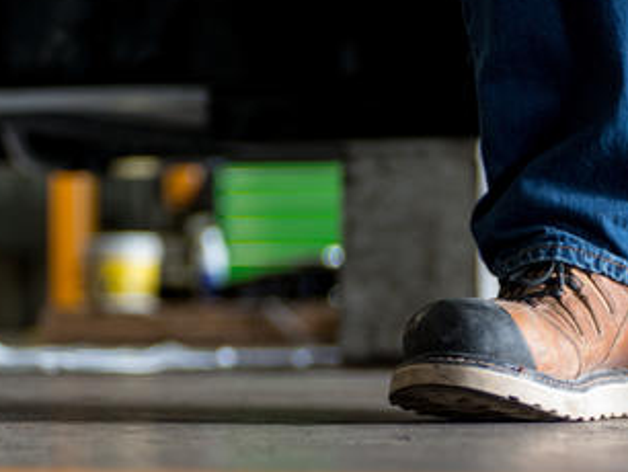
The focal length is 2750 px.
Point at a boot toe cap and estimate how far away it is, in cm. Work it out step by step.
Location: (466, 335)
Edges: (407, 329), (528, 345)
Apparent size = sqrt((528 - 407)**2 + (345 - 329)**2) = 122 px
Actual size ~ 11.1 cm
Depth = focal length * actual size / apparent size = 2750 * 11.1 / 122 = 250.2 cm
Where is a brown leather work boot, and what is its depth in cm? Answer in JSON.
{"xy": [542, 351], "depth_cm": 253.6}
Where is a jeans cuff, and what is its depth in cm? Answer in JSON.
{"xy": [585, 263], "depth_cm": 265.2}
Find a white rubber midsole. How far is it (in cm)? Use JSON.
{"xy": [548, 392], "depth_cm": 253.2}
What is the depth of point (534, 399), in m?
2.517
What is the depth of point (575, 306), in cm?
261.8
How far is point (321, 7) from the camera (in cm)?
421.7
